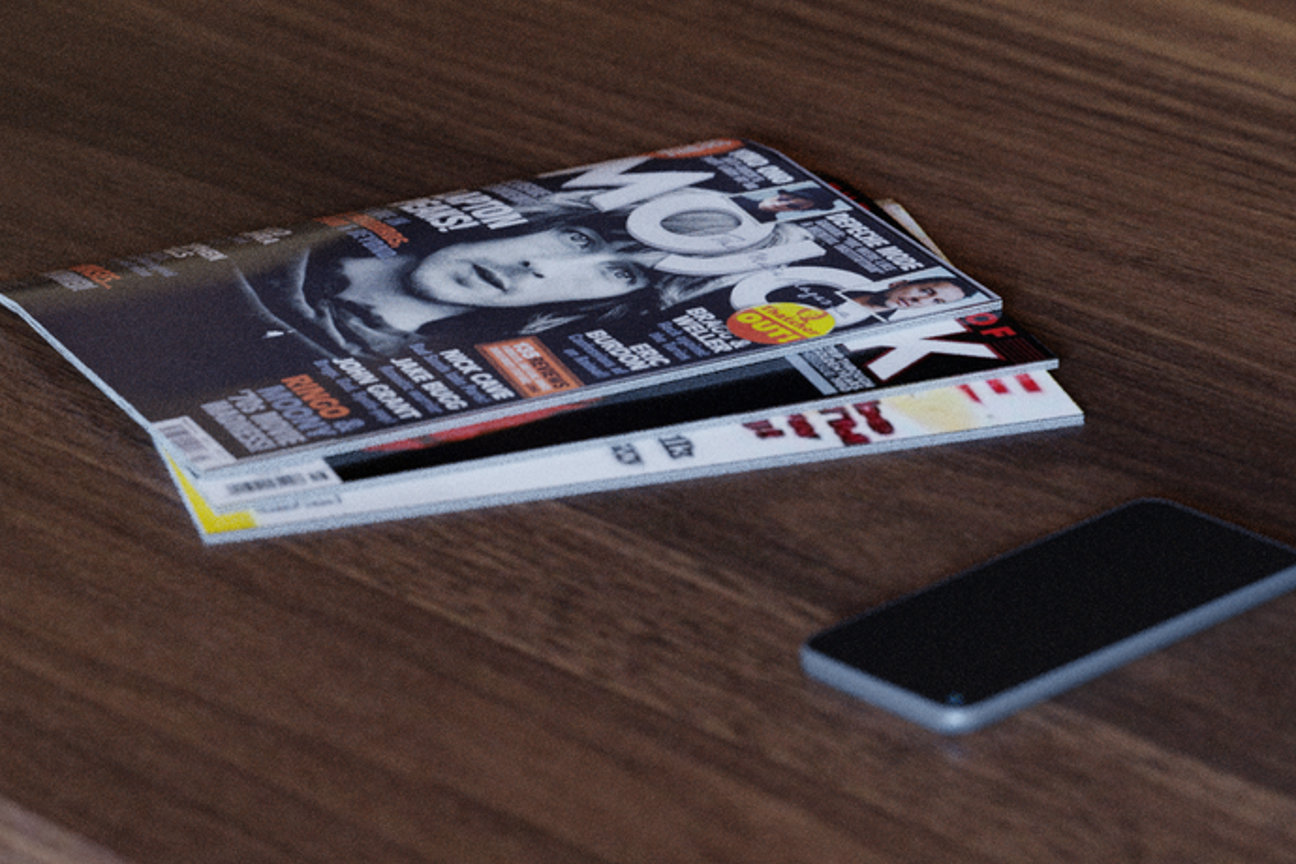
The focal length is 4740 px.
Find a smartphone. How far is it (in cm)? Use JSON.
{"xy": [1050, 613], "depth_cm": 129.9}
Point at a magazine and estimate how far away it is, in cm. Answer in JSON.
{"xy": [491, 303], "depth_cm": 145.8}
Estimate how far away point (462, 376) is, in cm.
141.1
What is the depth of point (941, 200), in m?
1.566
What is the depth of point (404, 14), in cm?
173.2
